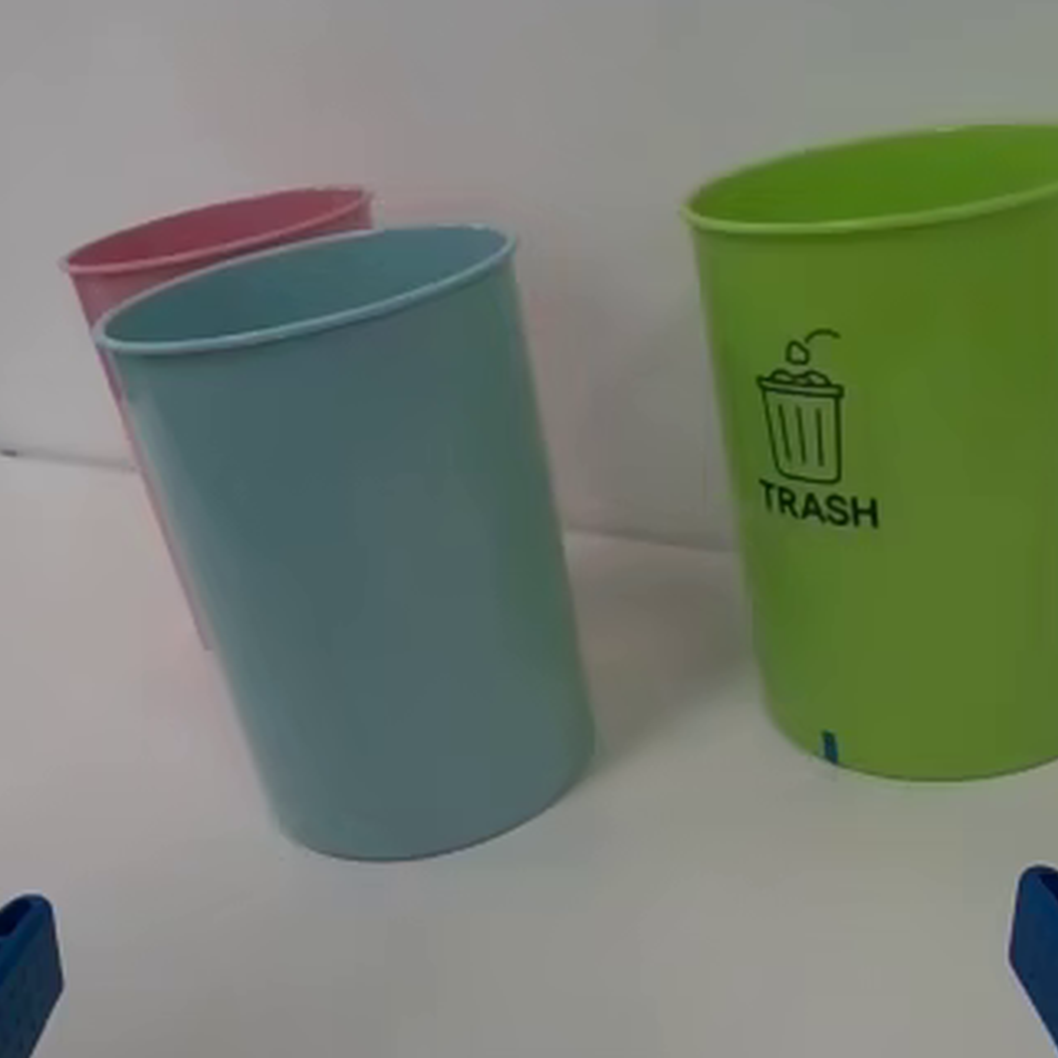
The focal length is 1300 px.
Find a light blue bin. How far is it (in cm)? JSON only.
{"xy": [359, 491], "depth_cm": 45.2}
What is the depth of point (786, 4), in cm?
56.8
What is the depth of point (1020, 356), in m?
0.43
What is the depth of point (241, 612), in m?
0.48
